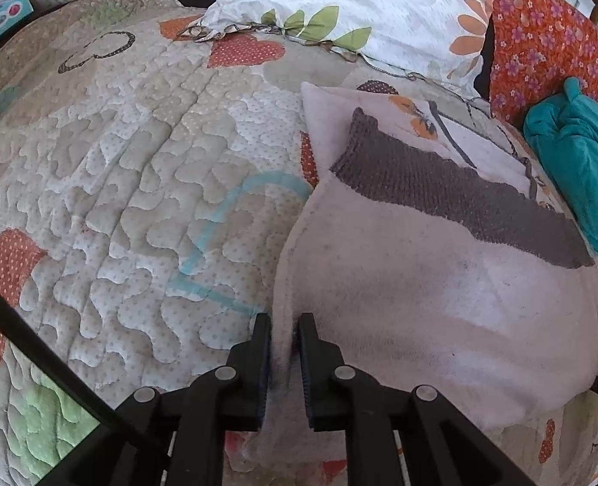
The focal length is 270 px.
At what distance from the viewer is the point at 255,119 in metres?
0.185

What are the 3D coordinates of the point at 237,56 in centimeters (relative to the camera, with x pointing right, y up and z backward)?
(-6.0, 19.4, -22.0)

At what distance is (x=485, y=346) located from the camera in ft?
0.405

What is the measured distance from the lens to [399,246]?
13.9 cm

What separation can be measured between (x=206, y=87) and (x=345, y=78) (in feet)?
0.470

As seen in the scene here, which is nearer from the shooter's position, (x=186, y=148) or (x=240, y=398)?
(x=240, y=398)

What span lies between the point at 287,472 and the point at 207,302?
0.091 m

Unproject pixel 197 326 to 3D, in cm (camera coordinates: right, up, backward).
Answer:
(-4.7, -3.9, -11.3)

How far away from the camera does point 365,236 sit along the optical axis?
0.458 ft

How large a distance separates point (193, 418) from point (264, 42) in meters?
0.335

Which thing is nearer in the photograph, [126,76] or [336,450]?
[336,450]

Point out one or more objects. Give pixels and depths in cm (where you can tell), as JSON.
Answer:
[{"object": "dark grey knit band", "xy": [451, 191]}, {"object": "teal plush cushion", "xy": [581, 165]}, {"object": "small pale pink garment", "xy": [430, 282], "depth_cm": 13.4}, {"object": "orange floral cloth", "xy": [546, 44]}, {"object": "floral pillow", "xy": [352, 10]}, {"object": "quilted bedspread", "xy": [115, 204], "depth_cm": 12.7}]

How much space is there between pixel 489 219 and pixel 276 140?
0.175 meters

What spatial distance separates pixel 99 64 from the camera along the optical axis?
0.178 metres

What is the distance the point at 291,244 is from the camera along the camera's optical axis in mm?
134

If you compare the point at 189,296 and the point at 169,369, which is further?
the point at 189,296

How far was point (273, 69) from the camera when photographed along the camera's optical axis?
0.725ft

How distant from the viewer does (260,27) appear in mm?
248
